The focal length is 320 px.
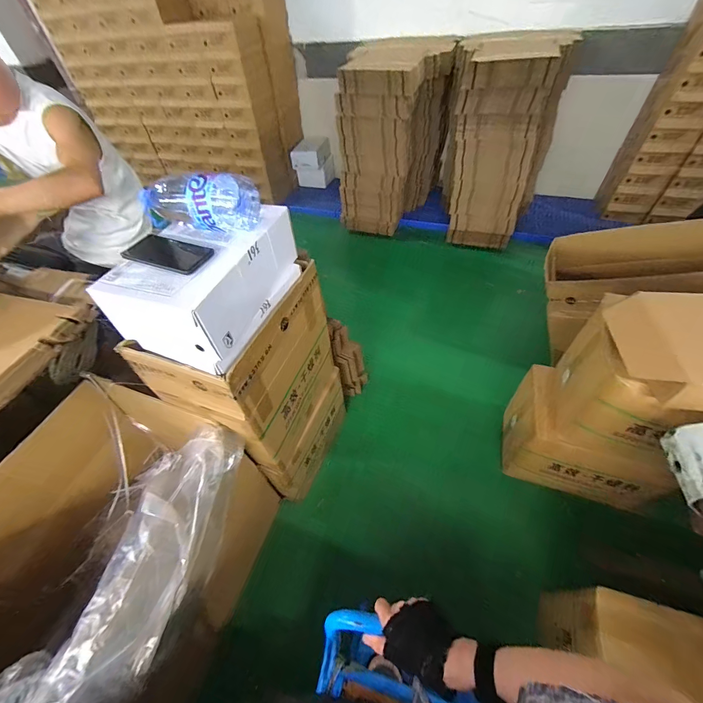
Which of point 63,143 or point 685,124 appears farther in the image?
point 685,124

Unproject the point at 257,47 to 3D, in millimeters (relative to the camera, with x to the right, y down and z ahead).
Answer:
(-602, -1932, 1971)

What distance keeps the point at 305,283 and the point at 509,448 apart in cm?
93.0

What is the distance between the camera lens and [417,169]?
83.39 inches

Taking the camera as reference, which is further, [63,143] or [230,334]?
[63,143]

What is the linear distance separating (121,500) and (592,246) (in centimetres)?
191.5

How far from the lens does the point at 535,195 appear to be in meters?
2.145

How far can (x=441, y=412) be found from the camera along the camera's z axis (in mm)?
2397

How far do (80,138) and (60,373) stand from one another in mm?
691

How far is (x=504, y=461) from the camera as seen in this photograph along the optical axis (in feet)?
3.879

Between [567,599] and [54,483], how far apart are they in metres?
1.366

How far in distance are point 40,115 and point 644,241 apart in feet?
6.518

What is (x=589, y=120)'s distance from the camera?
1846 millimetres

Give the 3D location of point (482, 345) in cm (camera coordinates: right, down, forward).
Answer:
(90.3, -4.7, 223.3)

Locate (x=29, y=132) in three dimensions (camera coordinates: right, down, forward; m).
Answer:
(-0.884, -0.602, 0.847)

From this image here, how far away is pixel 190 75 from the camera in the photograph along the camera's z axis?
1.974 m

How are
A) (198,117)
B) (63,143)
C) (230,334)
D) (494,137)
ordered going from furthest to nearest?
(198,117), (494,137), (63,143), (230,334)

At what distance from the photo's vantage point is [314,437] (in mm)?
1098

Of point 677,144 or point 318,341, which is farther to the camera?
point 677,144

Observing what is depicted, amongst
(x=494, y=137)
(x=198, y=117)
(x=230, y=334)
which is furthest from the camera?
(x=198, y=117)

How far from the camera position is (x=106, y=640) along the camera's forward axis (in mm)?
521

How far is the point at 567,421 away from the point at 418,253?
1701 millimetres

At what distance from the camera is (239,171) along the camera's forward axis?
2253mm
